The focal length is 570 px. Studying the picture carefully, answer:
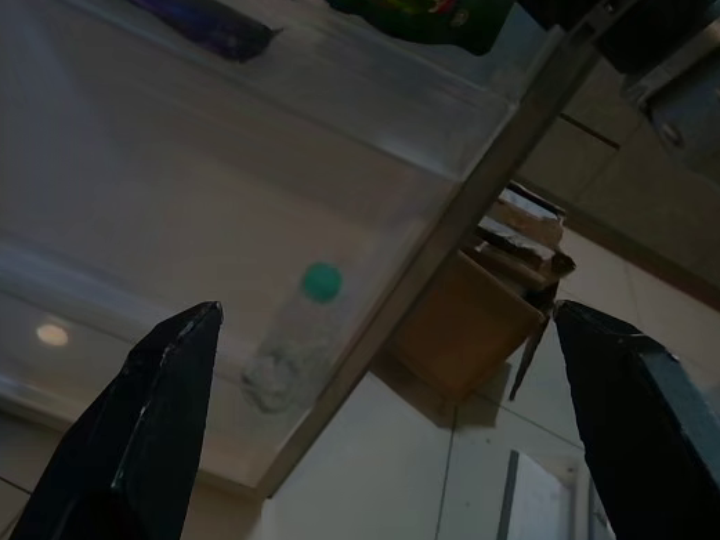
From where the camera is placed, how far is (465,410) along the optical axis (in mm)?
1045

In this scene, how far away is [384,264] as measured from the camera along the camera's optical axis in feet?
1.400

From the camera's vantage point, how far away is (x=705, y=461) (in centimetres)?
6.7

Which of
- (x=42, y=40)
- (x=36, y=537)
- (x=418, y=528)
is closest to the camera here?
(x=36, y=537)

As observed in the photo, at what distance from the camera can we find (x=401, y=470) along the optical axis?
922mm

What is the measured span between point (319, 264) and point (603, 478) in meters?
0.362

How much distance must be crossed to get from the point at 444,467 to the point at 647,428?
933 millimetres

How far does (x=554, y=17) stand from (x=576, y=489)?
1.004 metres

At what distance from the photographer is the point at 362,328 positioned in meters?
0.460

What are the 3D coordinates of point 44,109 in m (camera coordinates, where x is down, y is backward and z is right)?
(-0.113, -0.391, -0.222)

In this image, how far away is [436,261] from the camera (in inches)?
16.04

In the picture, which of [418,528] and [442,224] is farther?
[418,528]

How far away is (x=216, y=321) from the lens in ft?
0.351

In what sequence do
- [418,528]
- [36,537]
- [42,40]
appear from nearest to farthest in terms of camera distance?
1. [36,537]
2. [42,40]
3. [418,528]

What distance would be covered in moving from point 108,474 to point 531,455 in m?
1.086

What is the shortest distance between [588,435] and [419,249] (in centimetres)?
31.5

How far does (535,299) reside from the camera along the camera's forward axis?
40.25 inches

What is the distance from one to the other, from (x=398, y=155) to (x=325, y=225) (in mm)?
85

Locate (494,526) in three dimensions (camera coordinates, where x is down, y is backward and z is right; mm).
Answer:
(426, -931, 222)

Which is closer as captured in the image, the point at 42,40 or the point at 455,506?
the point at 42,40

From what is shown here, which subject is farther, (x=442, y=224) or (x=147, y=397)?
(x=442, y=224)

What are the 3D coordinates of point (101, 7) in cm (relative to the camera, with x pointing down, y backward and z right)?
(-15.2, -32.0, -14.9)

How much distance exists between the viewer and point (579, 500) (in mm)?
1015
